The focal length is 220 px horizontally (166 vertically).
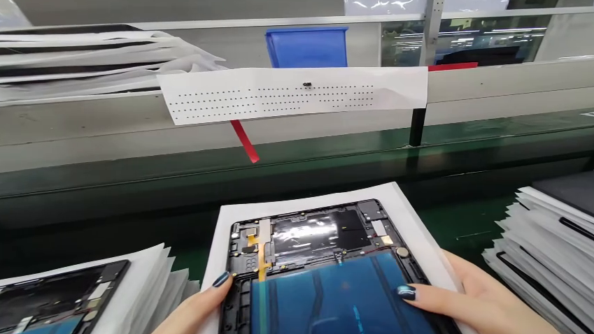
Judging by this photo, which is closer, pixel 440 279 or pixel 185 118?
pixel 440 279

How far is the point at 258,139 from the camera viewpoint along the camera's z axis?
56.96 inches

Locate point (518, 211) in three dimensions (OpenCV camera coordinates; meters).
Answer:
(0.365, 0.100, 0.302)

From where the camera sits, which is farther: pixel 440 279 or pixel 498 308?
pixel 440 279

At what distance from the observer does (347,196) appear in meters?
0.243

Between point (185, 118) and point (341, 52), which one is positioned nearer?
point (185, 118)

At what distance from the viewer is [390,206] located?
0.725ft

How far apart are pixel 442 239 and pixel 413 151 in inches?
29.04

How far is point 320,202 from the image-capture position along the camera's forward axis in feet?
0.788

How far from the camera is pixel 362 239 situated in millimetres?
199

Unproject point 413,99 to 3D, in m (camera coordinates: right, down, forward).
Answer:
(0.146, -0.113, 0.249)

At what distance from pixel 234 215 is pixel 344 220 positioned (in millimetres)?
112

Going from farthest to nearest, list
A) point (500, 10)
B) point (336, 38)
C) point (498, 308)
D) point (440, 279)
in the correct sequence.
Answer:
point (500, 10), point (336, 38), point (440, 279), point (498, 308)

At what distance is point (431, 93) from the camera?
24.9cm

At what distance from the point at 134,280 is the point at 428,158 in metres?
1.152

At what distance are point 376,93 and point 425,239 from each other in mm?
218

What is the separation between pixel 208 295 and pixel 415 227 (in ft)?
0.598

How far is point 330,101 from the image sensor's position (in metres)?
0.257

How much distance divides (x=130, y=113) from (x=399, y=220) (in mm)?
374

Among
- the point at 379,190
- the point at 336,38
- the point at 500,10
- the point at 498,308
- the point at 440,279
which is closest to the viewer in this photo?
the point at 498,308

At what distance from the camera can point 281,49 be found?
54.7 cm

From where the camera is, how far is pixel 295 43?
536 millimetres

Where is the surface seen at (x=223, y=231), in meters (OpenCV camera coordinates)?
(-0.068, 0.083, 0.230)
